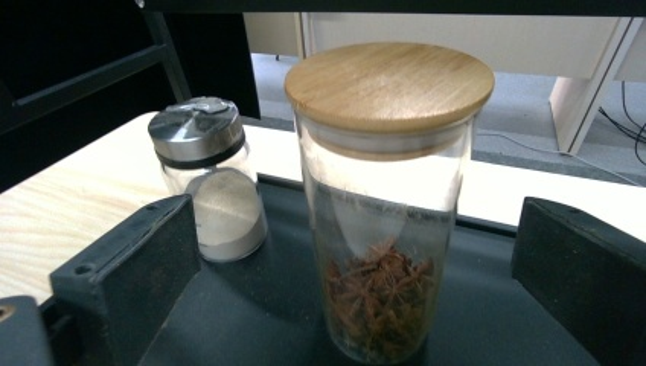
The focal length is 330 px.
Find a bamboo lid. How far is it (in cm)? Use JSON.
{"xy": [374, 87], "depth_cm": 10.2}
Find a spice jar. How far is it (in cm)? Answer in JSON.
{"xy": [195, 131], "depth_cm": 19.0}
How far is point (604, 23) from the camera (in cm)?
112.2
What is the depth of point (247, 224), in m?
0.239
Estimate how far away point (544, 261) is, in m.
0.078
